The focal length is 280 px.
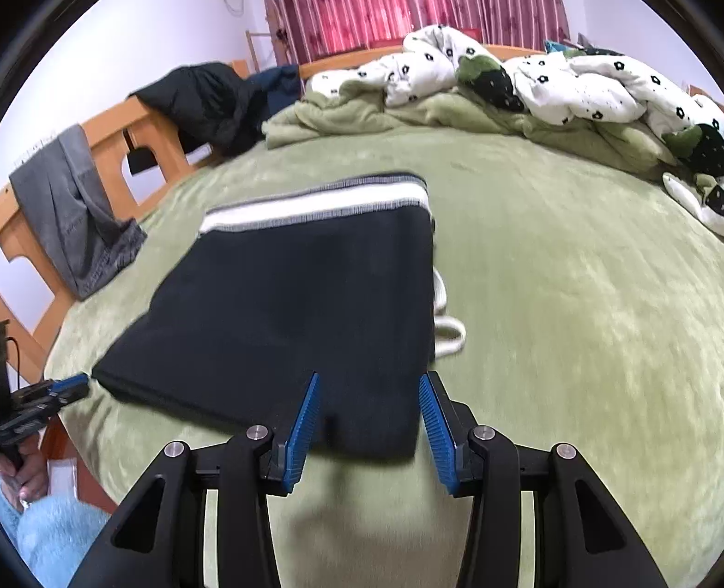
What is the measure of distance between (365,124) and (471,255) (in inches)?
22.90

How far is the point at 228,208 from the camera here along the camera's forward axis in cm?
33.8

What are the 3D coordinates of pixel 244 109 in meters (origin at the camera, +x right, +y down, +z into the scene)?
(-0.404, -0.640, 0.771)

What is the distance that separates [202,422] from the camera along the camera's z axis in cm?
18.8

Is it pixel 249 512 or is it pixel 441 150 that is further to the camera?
pixel 441 150

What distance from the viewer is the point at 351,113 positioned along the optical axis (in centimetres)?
65.4

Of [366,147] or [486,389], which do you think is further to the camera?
[366,147]

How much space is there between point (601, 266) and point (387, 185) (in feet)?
0.790

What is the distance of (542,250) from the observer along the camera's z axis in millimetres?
255

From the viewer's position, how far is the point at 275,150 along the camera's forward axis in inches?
30.49

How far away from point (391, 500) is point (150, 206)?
36.31 inches

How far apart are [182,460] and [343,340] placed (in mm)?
123

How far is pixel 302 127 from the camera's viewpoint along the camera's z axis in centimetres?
74.1

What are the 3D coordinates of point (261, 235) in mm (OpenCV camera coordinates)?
(-102, -60, 274)

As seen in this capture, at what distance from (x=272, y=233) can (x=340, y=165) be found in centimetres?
32.5

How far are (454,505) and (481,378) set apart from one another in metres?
0.088

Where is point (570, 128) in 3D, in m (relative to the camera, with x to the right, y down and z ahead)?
(0.457, -0.376, 0.424)

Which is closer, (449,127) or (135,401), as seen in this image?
(135,401)

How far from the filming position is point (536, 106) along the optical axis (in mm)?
427

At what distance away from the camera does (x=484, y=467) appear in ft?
0.200

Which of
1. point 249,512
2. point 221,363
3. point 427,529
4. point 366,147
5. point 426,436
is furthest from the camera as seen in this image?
point 366,147

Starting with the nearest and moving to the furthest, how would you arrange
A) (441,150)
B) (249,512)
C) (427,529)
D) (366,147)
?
(249,512) < (427,529) < (441,150) < (366,147)

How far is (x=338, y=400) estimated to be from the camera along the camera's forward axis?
0.153 meters
